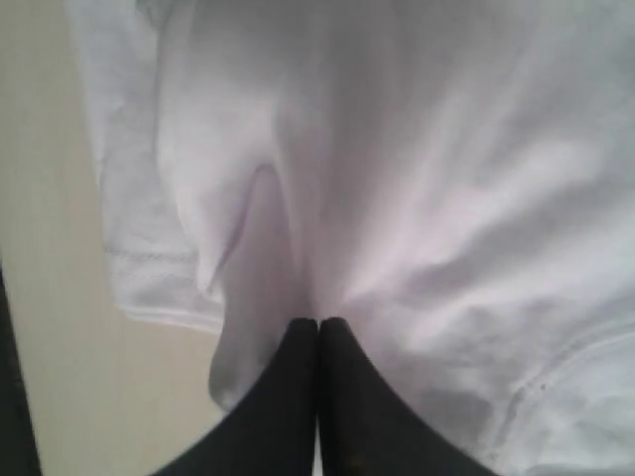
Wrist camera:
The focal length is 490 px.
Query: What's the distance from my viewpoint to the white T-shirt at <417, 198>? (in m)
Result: Somewhere near 0.147 m.
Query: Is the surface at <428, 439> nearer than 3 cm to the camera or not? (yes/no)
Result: No.
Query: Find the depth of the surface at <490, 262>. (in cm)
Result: Somewhere near 14.7 cm.
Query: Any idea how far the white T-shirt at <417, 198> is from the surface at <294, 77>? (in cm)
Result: That's roughly 5.1 cm.
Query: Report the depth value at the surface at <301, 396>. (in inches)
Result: Roughly 3.2 in.
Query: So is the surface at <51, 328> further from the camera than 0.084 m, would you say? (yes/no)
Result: Yes.
